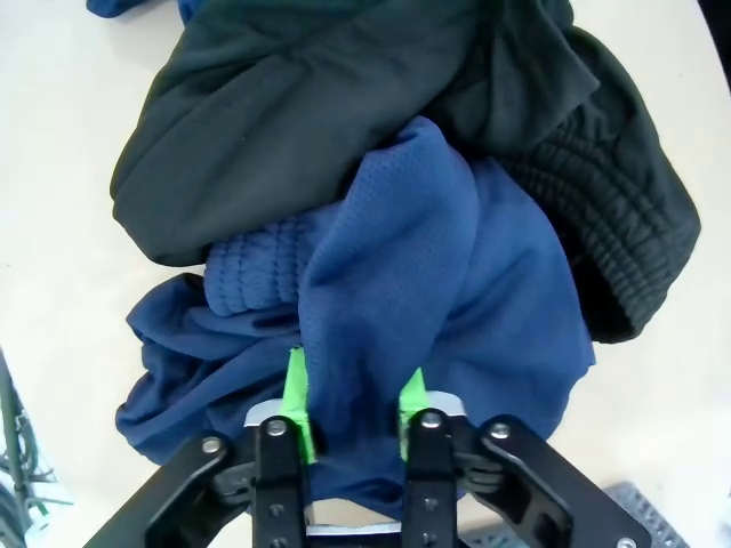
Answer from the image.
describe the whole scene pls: A gripper with bright green pads is reaching into a pile of crumpled clothing on a pale surface. A blue garment sits between the jaws, with a black one lying over part of it and a bit more blue fabric at the top edge. Some wires or thin strands show at the left edge, and a grey perforated part at the bottom right.
Give me the depth of the black garment seen at column 344, row 103. Measure in centimetres. Looking through the camera, the black garment seen at column 344, row 103 is about 11.0 centimetres away.
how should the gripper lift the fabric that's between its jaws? Keep a firm hold on the bunched fold and lift slowly so it doesn't drag the other garment along.
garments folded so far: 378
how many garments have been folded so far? 378 garments have been folded so far.
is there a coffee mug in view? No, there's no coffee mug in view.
